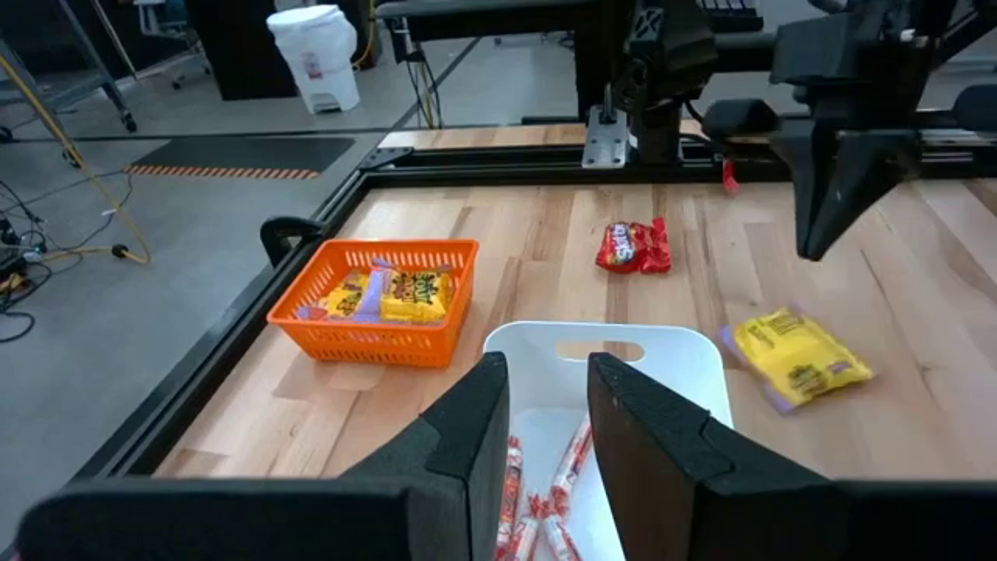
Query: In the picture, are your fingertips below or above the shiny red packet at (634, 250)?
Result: Below
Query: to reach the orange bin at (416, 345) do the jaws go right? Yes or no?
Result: No
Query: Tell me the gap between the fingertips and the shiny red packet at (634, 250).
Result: About 0.378 m
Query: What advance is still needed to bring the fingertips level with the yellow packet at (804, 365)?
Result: About 0.215 m
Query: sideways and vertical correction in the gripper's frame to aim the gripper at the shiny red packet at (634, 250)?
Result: 0.110 m right, 0.074 m down
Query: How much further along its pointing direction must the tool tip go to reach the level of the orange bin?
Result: About 0.254 m
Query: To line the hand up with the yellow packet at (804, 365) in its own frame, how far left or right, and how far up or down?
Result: 0.201 m right, 0.118 m down
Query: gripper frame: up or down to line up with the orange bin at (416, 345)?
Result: Down
